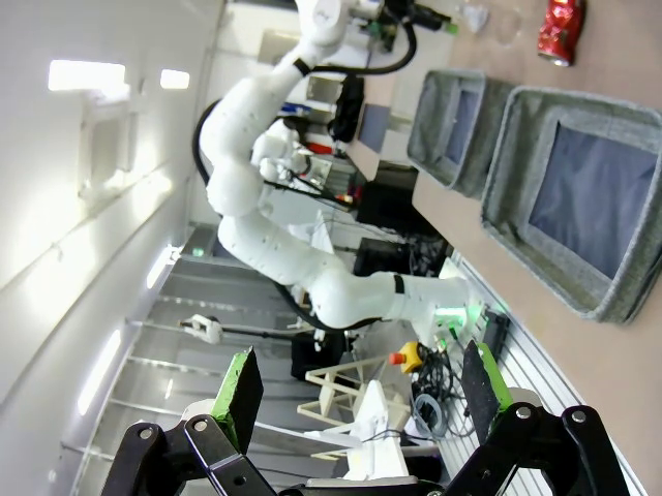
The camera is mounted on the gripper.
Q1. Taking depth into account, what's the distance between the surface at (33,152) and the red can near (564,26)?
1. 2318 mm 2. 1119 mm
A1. 1

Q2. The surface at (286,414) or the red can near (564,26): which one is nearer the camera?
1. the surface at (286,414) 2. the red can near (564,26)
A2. 2

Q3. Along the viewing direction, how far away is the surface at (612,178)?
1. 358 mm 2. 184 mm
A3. 1

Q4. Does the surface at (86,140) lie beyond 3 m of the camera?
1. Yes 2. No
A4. 2

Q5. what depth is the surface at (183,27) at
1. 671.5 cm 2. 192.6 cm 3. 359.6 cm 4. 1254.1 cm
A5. 3

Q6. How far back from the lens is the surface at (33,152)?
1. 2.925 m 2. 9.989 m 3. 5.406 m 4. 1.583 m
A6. 4

